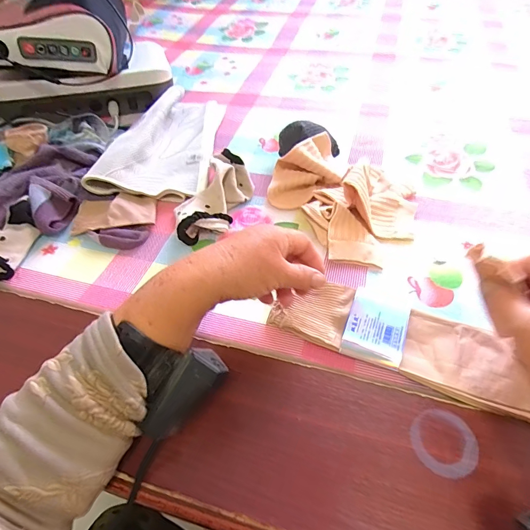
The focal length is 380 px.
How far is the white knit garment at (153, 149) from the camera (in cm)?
59.8
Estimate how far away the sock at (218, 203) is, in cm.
48.7
